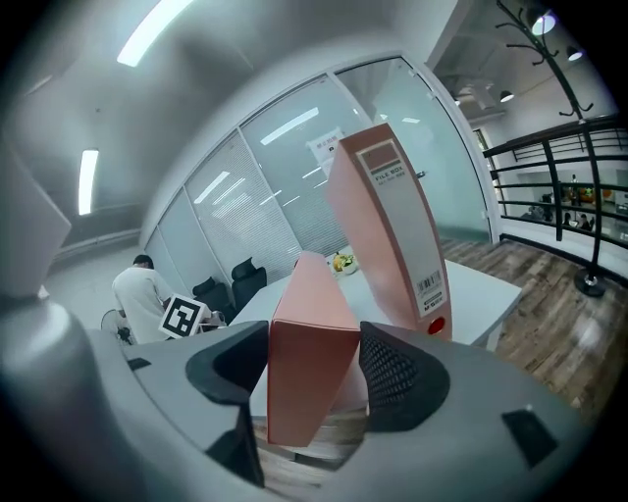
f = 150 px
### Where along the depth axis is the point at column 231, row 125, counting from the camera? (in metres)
1.277 m

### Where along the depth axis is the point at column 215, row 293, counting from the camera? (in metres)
1.661 m

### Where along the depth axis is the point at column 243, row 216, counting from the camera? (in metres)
1.516 m

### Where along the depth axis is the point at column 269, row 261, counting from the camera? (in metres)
1.587 m

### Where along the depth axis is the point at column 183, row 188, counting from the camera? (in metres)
1.611 m

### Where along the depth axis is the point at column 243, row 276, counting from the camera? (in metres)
1.420 m

